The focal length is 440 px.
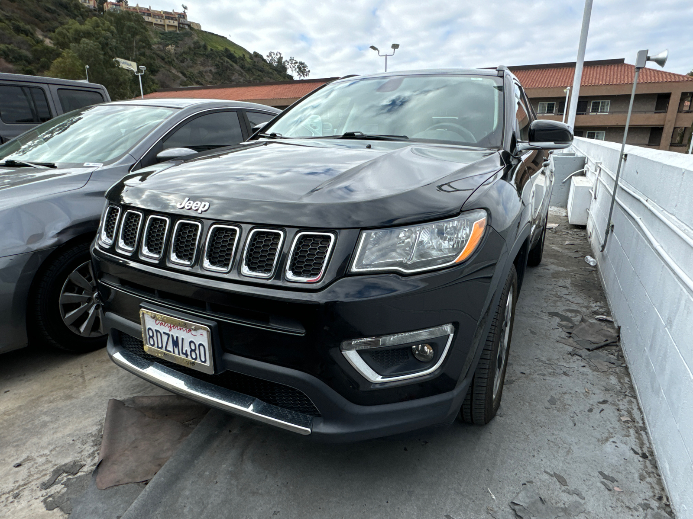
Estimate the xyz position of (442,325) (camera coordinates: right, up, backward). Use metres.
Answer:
(0.32, -0.22, -1.45)

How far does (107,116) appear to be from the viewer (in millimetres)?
3551

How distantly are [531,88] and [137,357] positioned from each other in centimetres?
4236

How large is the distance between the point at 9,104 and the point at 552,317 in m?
6.34

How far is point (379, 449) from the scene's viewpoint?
76.2 inches

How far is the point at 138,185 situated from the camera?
1.88m

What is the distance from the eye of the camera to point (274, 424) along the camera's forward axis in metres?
1.49

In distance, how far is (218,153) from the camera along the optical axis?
2.25 m

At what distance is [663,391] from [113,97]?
59.5 metres

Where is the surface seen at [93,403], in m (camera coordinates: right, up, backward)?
(-1.33, -0.76, -2.32)

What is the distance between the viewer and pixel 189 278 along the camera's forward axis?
1531 millimetres

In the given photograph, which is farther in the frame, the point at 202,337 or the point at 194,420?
the point at 194,420

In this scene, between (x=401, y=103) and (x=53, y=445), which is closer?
(x=53, y=445)

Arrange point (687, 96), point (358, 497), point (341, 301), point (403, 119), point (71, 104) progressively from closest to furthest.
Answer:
point (341, 301) → point (358, 497) → point (403, 119) → point (71, 104) → point (687, 96)

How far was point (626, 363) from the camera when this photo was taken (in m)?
2.70

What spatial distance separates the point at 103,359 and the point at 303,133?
6.25ft

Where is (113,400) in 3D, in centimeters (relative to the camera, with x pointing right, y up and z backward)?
(-122, -74, -232)

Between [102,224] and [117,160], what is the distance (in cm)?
117

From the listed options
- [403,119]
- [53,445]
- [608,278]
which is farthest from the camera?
[608,278]

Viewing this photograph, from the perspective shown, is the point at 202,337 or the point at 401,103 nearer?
the point at 202,337

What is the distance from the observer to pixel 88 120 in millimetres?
3568

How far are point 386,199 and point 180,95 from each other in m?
45.9

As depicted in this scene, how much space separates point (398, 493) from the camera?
1710mm
